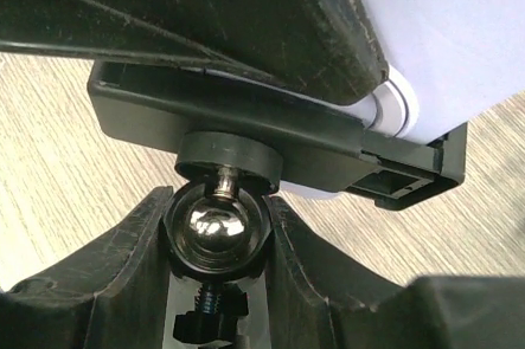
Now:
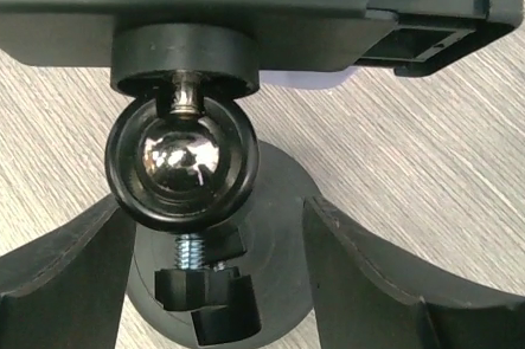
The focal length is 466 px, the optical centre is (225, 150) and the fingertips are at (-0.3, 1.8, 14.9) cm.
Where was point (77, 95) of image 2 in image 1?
[97, 155]
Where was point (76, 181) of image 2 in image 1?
[86, 231]
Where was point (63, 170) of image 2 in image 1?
[75, 220]
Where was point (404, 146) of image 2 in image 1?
[381, 229]
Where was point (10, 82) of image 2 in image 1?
[38, 136]
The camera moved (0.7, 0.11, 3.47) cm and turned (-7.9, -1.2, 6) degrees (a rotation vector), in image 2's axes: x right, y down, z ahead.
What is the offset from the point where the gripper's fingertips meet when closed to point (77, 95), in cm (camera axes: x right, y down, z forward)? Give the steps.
In image 1: (97, 155)
Lens distortion: small
With the camera's turn undone = (97, 155) rotated by (7.9, 1.2, -6) degrees = (105, 104)
Disparity in x = 105 - 77 = 28 px
Pixels from centre = 105 - 225 = -120 px
Depth = (focal length × move right - pixels from centre × move ahead) / disparity = (466 × 0.7 - (-120) × 3.47) / 28 = (326.2 - (-416.4)) / 28 = 742.6 / 28 = 26.5 cm
Right of the camera = (x - centre x) × depth / focal length = (77 - 225) × 26.5 / 466 = -8.4 cm
Down from the camera = (y - centre y) × depth / focal length = (95 - 150) × 26.5 / 466 = -3.1 cm
Offset = (right, down, depth) - fingertips = (-8.4, -3.1, 26.5) - (-0.3, 1.8, 14.9) = (-8.1, -4.9, 11.6) cm
Between the fingers? no
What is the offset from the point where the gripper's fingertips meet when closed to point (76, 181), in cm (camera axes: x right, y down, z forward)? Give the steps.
In image 1: (86, 231)
Lens distortion: small
With the camera's turn undone = (86, 231) rotated by (7.9, 1.2, -6) degrees = (104, 179)
Disparity in x = 104 - 76 = 28 px
Pixels from centre = 104 - 225 = -121 px
Depth = (focal length × move right - pixels from centre × move ahead) / disparity = (466 × 0.7 - (-121) × 3.47) / 28 = (326.2 - (-419.87)) / 28 = 746.07 / 28 = 26.6 cm
Right of the camera = (x - centre x) × depth / focal length = (76 - 225) × 26.6 / 466 = -8.5 cm
Down from the camera = (y - centre y) × depth / focal length = (181 - 150) × 26.6 / 466 = 1.8 cm
Offset = (right, down, depth) - fingertips = (-8.5, 1.8, 26.6) - (-0.3, 1.8, 14.9) = (-8.2, 0.0, 11.7) cm
Between the fingers? no
